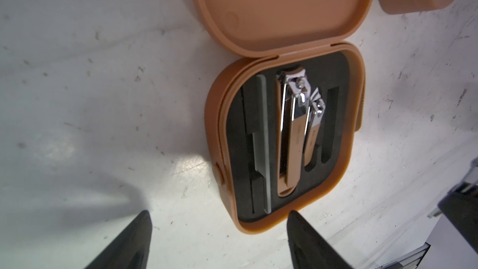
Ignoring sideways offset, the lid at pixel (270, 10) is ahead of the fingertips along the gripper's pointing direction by 39 mm.
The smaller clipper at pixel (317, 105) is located 87 mm from the end effector's fingertips.
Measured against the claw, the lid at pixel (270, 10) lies right.
